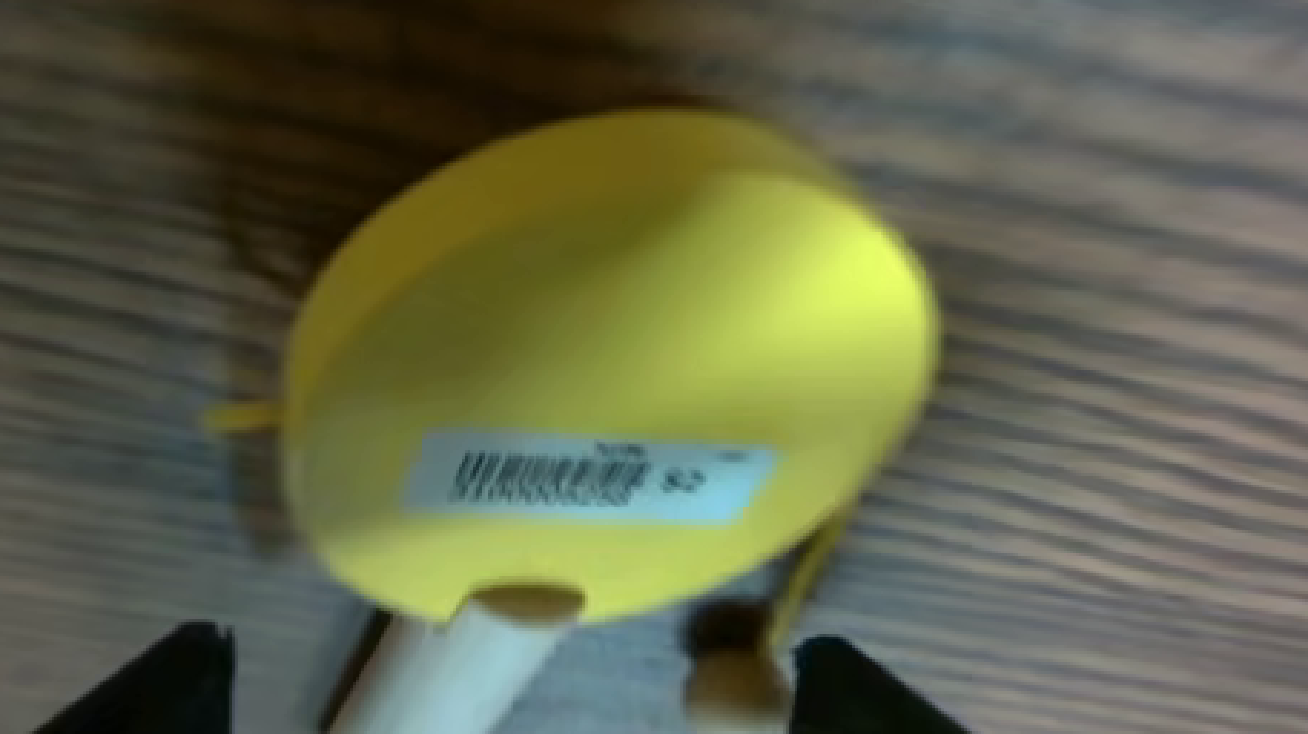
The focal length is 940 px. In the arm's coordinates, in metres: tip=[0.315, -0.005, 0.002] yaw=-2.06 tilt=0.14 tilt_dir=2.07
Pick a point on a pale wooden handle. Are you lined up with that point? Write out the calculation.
Pale wooden handle: pixel (428, 723)
Going straight down, the gripper lands at: (508, 667)
Offset right in the image: about -0.008 m
Offset up in the image: about -0.003 m
Image right, in the arm's axes = (cos(yaw), sin(yaw)) = (cos(-2.06), sin(-2.06)) = (-0.470, -0.883)
Image up, in the arm's axes = (-sin(yaw), cos(yaw)) = (0.883, -0.470)
Move = offset right * image right + offset up * image up = -0.008 * (-0.470, -0.883) + (-0.003) * (0.883, -0.470) = (0.001, 0.008) m
Goal = tip + move = (0.315, -0.005) + (0.001, 0.008) = (0.316, 0.003) m
Distance to move = sqrt(0.001^2 + 0.008^2) = 0.008 m
Lined up (within 0.02 m)? 0.008 < 0.02, so yes
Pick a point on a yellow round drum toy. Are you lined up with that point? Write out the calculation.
Yellow round drum toy: pixel (615, 394)
Going straight down, the gripper lands at: (508, 667)
Offset right in the image: about 0.007 m
Offset up in the image: about 0.041 m
Image right, in the arm's axes = (cos(yaw), sin(yaw)) = (cos(-2.06), sin(-2.06)) = (-0.470, -0.883)
Image up, in the arm's axes = (-sin(yaw), cos(yaw)) = (0.883, -0.470)
Move = offset right * image right + offset up * image up = 0.007 * (-0.470, -0.883) + 0.041 * (0.883, -0.470) = (0.033, -0.025) m
Goal = tip + move = (0.315, -0.005) + (0.033, -0.025) = (0.348, -0.030) m
Distance to move = sqrt(0.033^2 + (-0.025)^2) = 0.041 m
Lined up (within 0.02 m)? 0.041 >= 0.02, so no
